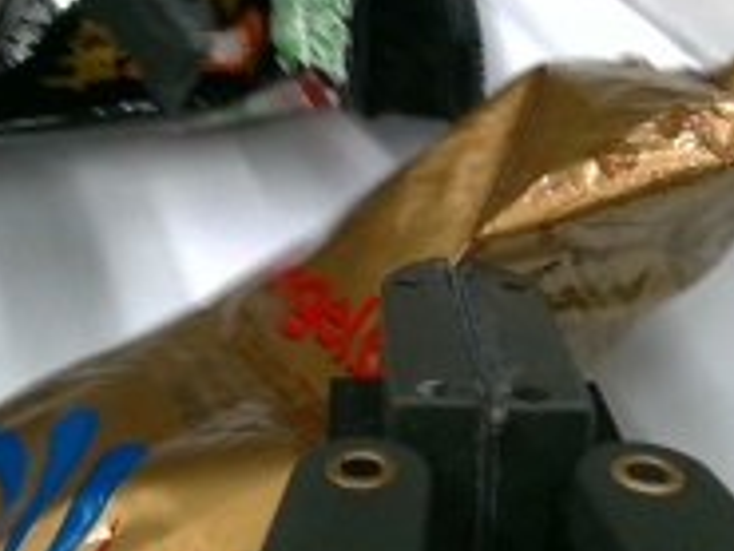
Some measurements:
(1) how far away is the surface at [61, 342] from the camera in this shot
I need it in mm. No need to be exact.
Solution: 184 millimeters
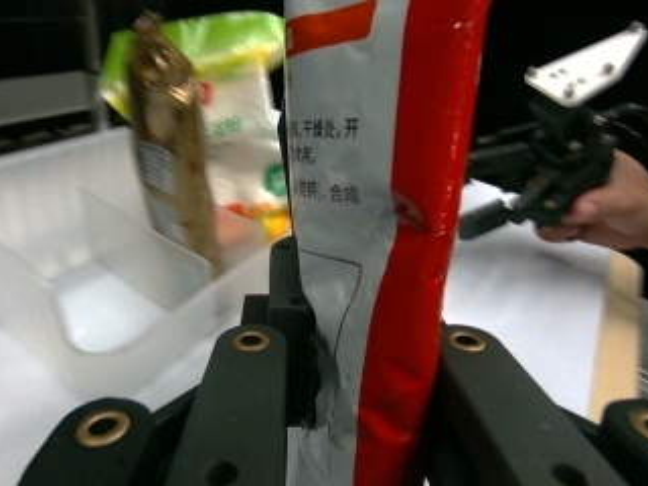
(2) how far away is the surface at [333, 187] from the camera in this shot
I need it in mm. No need to be exact.
Solution: 67 millimeters
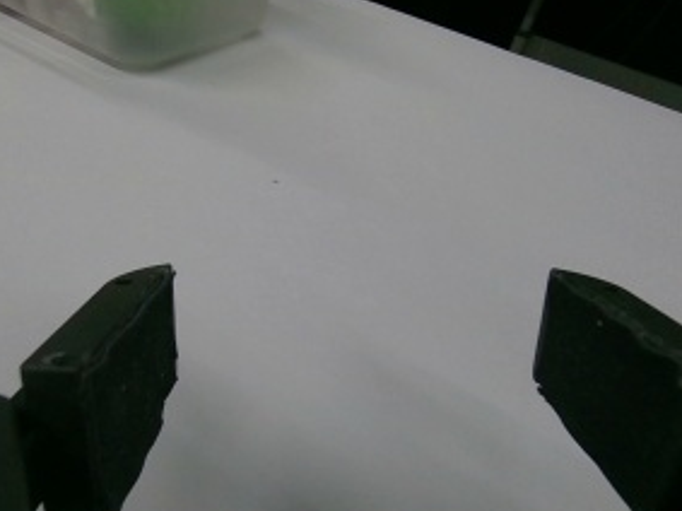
(3) how far away is the surface at [321, 283] from the camera in this shot
I need it in mm. No need to be exact.
Solution: 191 millimeters
